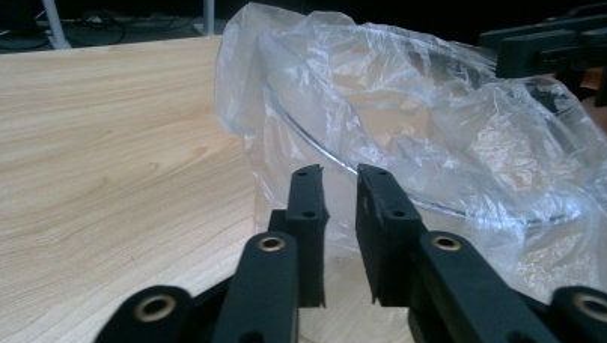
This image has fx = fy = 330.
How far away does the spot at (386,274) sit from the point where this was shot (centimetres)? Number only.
7.7

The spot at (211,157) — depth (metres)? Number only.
0.325

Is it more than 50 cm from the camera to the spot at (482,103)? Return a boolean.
False

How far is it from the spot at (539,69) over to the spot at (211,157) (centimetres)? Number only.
27.1

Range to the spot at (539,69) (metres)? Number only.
0.192

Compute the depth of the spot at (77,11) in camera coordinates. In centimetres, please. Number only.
178.3

